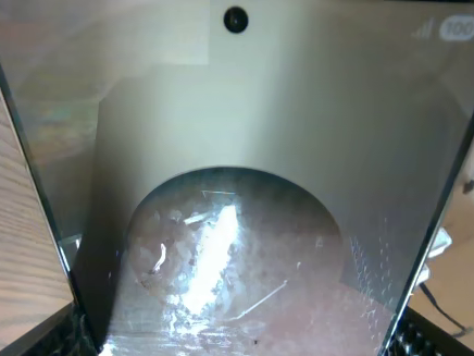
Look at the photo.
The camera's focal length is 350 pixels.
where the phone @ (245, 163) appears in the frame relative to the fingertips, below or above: above
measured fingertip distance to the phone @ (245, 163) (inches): 2
